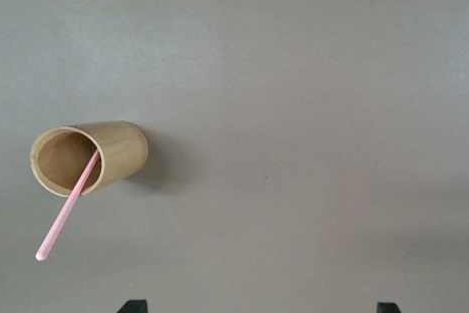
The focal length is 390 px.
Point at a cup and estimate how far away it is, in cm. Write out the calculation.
Pixel: (63, 150)
Edges: (31, 165), (147, 152)
Span in the image = √((147 - 31)² + (165 - 152)²) = 117 px
Real span ≈ 14.0 cm
Depth = focal length × real span / span in the image = 390 × 14.0 / 117 = 46.7 cm
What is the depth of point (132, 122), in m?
0.538
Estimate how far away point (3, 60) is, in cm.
52.5
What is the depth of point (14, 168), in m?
0.554
